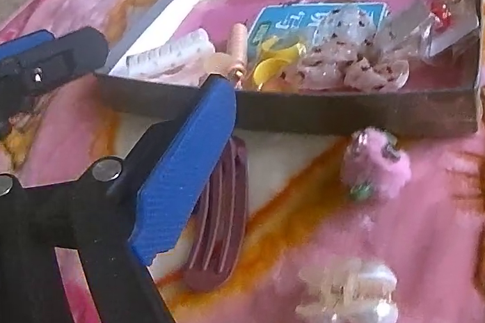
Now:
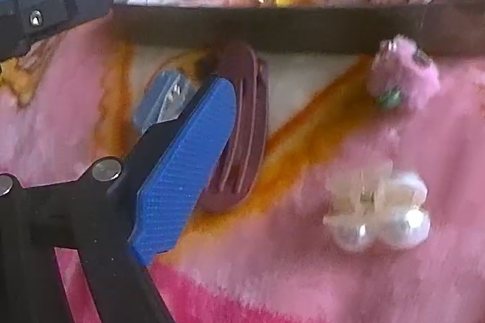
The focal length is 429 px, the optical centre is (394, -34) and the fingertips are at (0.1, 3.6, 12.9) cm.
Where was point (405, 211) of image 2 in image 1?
[373, 303]
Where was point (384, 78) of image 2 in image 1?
[355, 172]
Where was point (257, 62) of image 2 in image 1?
[235, 143]
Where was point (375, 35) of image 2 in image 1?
[349, 120]
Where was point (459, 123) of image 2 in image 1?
[430, 213]
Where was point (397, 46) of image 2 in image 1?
[368, 139]
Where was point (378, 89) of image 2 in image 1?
[350, 181]
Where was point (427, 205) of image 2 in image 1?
[396, 295]
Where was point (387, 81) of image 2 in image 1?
[357, 176]
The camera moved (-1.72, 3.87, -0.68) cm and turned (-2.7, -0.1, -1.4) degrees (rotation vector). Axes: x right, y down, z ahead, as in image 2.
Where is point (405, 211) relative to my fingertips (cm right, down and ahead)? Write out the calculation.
Same point in image 1: (373, 303)
Lens distortion: too large to triangulate
Depth ~ 15.7 cm
Right of the camera ~ 0.4 cm
Down from the camera ~ 10.2 cm
Offset = (right, down, depth) - fingertips = (0.4, 10.2, 15.7) - (0.1, 3.6, 12.9) = (0.3, 6.6, 2.8) cm
Would the fingertips close on that exact spot? no
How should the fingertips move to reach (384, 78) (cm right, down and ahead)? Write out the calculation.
Same point in image 1: (355, 172)
Lens distortion: too large to triangulate
Depth ~ 21.1 cm
Right of the camera ~ -0.5 cm
Down from the camera ~ 5.7 cm
Offset = (right, down, depth) - fingertips = (-0.5, 5.7, 21.1) - (0.1, 3.6, 12.9) = (-0.6, 2.1, 8.2) cm
Would the fingertips close on that exact spot? no
